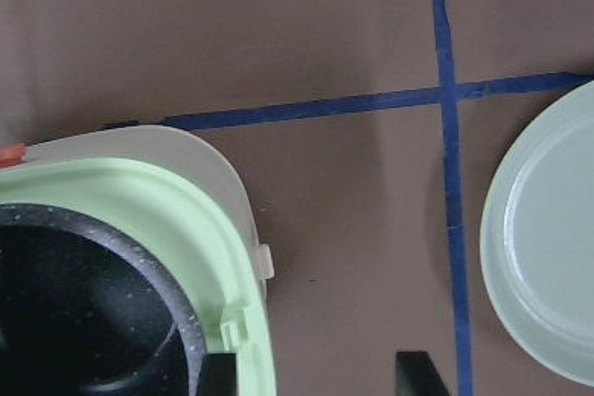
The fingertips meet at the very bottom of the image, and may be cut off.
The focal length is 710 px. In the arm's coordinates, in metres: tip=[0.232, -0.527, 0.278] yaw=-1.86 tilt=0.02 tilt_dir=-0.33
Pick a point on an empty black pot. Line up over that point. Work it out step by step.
Empty black pot: pixel (23, 343)
Spot straight below the gripper: (283, 192)
Error right in the image ≈ -0.144 m
Error up in the image ≈ -0.069 m
Image right, in the arm's axes = (cos(yaw), sin(yaw)) = (cos(-1.86), sin(-1.86)) = (-0.285, -0.958)
Image up, in the arm's axes = (-sin(yaw), cos(yaw)) = (0.958, -0.285)
Move = error right × image right + error up × image up = -0.144 × (-0.285, -0.958) + (-0.069) × (0.958, -0.285) = (-0.025, 0.158) m
Goal = tip + move = (0.232, -0.527) + (-0.025, 0.158) = (0.207, -0.369) m
Distance to move = √((-0.025)² + 0.158²) = 0.160 m
Lined up before moving (within 0.02 m)? 0.160 ≥ 0.02, so no
